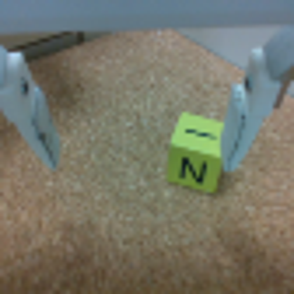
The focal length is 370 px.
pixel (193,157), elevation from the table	3 cm
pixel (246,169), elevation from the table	0 cm
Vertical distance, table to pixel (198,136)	3 cm
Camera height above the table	19 cm
